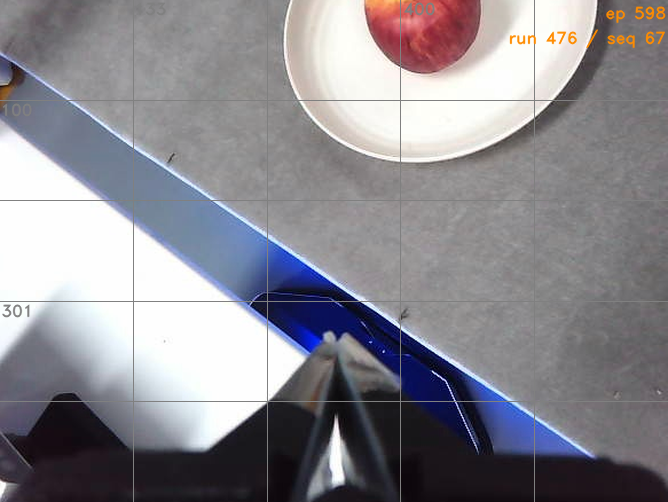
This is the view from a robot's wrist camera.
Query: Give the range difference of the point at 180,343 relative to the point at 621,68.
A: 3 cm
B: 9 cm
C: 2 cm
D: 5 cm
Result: D
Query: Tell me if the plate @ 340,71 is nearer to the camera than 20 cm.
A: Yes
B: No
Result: B
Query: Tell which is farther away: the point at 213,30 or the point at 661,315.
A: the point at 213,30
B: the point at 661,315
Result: A
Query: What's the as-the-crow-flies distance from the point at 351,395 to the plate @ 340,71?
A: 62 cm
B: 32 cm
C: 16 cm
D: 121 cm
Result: B
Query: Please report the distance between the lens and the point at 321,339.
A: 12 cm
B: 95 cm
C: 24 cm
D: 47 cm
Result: B
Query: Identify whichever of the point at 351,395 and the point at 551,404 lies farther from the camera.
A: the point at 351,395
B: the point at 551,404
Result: B
